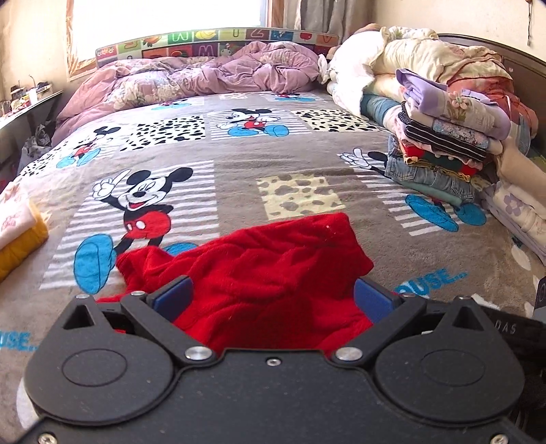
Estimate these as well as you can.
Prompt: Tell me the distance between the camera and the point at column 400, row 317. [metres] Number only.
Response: 0.074

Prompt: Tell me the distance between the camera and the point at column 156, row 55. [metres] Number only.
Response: 1.283

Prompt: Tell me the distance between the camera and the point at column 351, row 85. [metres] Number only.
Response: 0.979

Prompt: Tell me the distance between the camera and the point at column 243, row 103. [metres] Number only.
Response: 1.043

